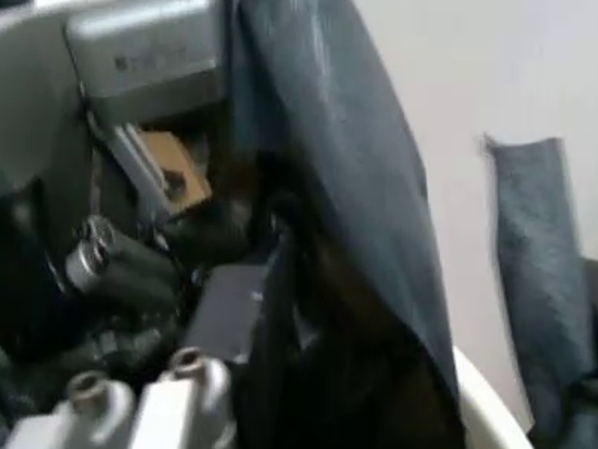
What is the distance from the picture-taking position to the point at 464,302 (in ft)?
1.68

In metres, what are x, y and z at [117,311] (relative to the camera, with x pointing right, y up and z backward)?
(-0.057, -0.021, -0.158)

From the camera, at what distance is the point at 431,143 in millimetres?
536

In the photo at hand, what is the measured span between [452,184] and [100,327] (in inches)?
16.88

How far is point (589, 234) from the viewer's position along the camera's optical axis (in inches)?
15.84

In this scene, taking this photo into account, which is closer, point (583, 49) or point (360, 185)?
point (360, 185)

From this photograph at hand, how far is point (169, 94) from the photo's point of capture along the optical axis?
14.8 cm

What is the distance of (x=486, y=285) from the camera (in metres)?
0.49

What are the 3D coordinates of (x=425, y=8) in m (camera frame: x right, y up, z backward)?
(0.143, 0.182, -0.535)

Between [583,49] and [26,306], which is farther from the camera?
[583,49]

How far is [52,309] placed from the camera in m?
0.14

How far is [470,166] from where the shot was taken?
19.58 inches

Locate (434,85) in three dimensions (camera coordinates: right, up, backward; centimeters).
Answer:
(15.3, 11.6, -53.0)

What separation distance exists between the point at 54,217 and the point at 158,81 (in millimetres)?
42

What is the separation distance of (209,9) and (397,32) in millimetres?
472

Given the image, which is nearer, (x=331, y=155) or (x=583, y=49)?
(x=331, y=155)

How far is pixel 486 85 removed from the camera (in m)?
0.48

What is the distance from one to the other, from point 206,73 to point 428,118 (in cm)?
43.4

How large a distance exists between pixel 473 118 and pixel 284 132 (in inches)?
15.95

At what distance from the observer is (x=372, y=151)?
0.407 feet

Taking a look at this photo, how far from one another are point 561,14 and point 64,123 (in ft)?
1.39
